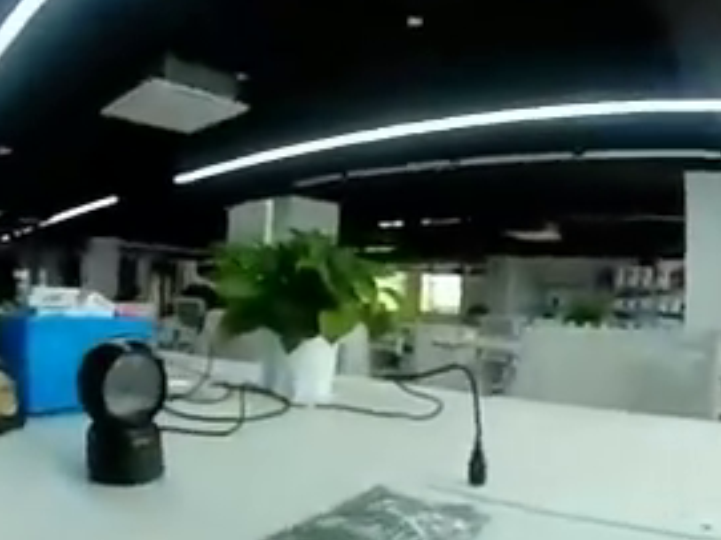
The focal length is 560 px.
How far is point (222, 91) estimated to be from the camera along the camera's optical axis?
161.72 inches

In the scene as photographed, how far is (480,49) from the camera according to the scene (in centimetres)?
348.2

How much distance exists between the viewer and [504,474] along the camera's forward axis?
1.816ft

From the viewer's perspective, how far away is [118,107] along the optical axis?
165.89 inches

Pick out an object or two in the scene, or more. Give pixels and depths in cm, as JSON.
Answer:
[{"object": "potted plant", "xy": [296, 299], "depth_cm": 96.9}, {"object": "darker sheet packet", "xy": [376, 533], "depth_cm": 38.6}, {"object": "black scanner", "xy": [121, 413], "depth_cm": 48.9}]

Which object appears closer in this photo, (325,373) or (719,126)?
(325,373)

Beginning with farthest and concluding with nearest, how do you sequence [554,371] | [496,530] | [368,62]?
[368,62]
[554,371]
[496,530]

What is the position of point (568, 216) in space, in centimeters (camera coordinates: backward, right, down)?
(-520.1, 198.2, -55.3)

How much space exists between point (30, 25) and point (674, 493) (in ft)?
13.734

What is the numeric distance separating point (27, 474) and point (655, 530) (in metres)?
0.595

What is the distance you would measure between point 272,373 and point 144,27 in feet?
10.619

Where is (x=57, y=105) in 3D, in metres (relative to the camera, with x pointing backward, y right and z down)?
(-4.318, -2.683, -1.522)

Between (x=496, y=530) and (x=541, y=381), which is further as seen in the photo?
(x=541, y=381)

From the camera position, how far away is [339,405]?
0.943 meters

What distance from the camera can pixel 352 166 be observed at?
17.425 feet

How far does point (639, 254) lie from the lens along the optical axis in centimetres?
494.2

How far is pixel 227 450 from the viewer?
624 millimetres

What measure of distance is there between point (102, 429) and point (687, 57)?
378.7 centimetres
